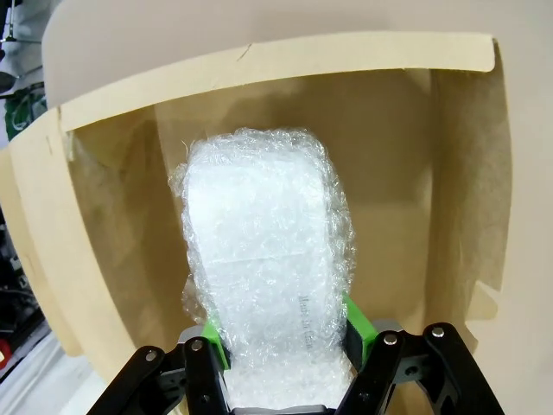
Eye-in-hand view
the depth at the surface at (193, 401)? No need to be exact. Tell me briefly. About 8 centimetres from the camera.
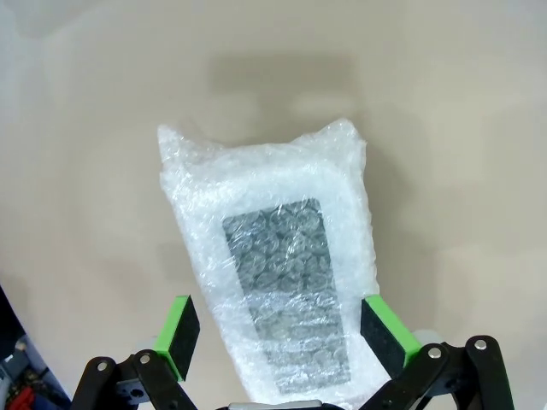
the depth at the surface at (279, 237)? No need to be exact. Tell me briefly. About 13 centimetres from the camera.
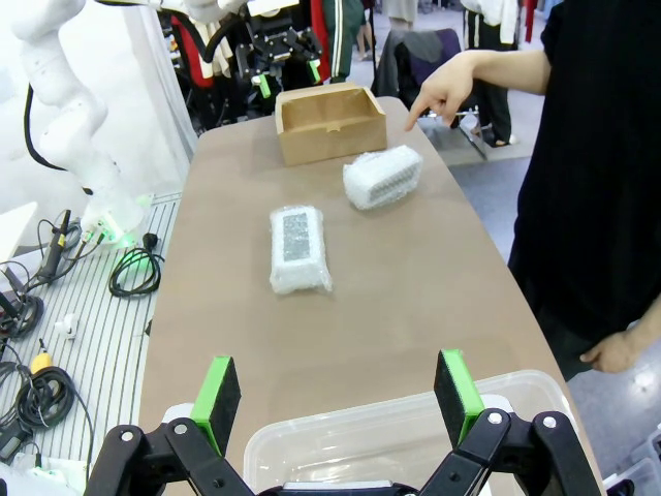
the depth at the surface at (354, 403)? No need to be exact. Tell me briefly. About 45 centimetres from the camera.
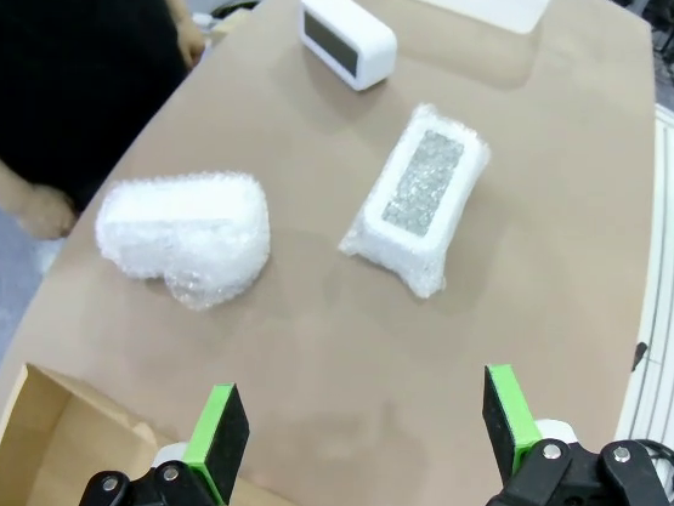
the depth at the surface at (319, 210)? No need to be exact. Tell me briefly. About 43 centimetres from the camera.
